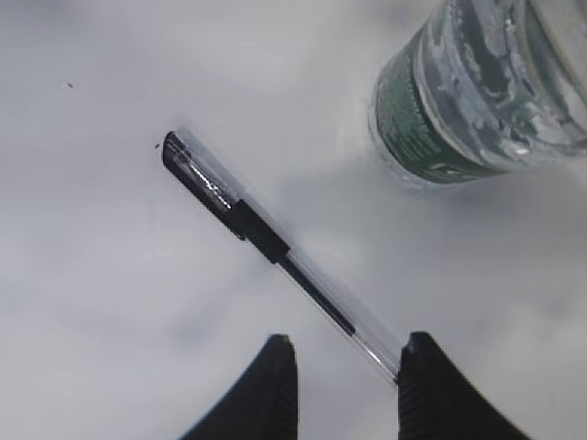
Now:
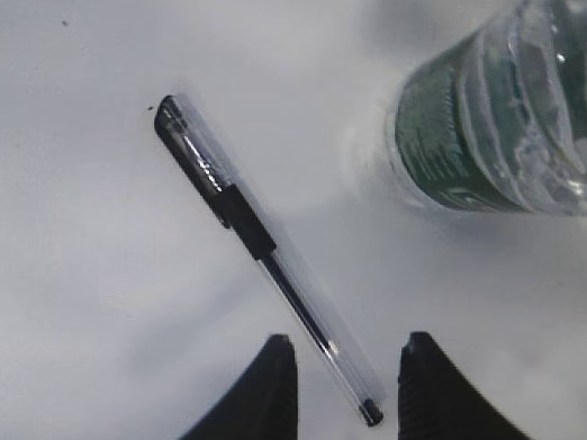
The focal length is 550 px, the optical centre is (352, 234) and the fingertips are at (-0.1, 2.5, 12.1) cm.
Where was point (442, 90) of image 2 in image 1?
[404, 80]
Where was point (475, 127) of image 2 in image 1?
[435, 107]
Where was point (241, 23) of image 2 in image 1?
[224, 53]
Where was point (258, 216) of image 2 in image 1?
[269, 224]
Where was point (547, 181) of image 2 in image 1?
[507, 141]
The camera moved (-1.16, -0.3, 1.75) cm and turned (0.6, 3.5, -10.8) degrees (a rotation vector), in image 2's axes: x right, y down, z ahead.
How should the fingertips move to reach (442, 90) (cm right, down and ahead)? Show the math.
Same point in image 1: (404, 80)
Lens distortion: small
With the camera's turn undone = (404, 80) rotated by (-0.6, -3.5, 10.8) degrees = (397, 96)
Shift in x = 397 - 442 = -45 px
Pixels from centre = 397 - 352 = 45 px
Depth = (focal length × move right - pixels from centre × move ahead) / shift = (550 × (-1.16) - 45 × 1.75) / (-45) = (-638 - 78.75) / (-45) = -716.75 / (-45) = 15.9 cm
Right of the camera = (x - centre x) × depth / focal length = (442 - 352) × 15.9 / 550 = 2.6 cm
Down from the camera = (y - centre y) × depth / focal length = (90 - 234) × 15.9 / 550 = -4.2 cm
Offset = (right, down, depth) - fingertips = (2.6, -4.2, 15.9) - (-0.1, 2.5, 12.1) = (2.7, -6.7, 3.8) cm
Would the fingertips close on that exact spot? no
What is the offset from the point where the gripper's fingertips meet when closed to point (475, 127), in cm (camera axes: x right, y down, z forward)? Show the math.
Same point in image 1: (435, 107)
Lens distortion: small
With the camera's turn undone = (435, 107) rotated by (-0.6, -3.5, 10.8) degrees = (422, 129)
Shift in x = 422 - 475 = -53 px
Pixels from centre = 422 - 352 = 70 px
Depth = (focal length × move right - pixels from centre × move ahead) / shift = (550 × (-1.16) - 70 × 1.75) / (-53) = (-638 - 122.5) / (-53) = -760.5 / (-53) = 14.3 cm
Right of the camera = (x - centre x) × depth / focal length = (475 - 352) × 14.3 / 550 = 3.2 cm
Down from the camera = (y - centre y) × depth / focal length = (127 - 234) × 14.3 / 550 = -2.8 cm
Offset = (right, down, depth) - fingertips = (3.2, -2.8, 14.3) - (-0.1, 2.5, 12.1) = (3.3, -5.3, 2.2) cm
Would the fingertips close on that exact spot? no
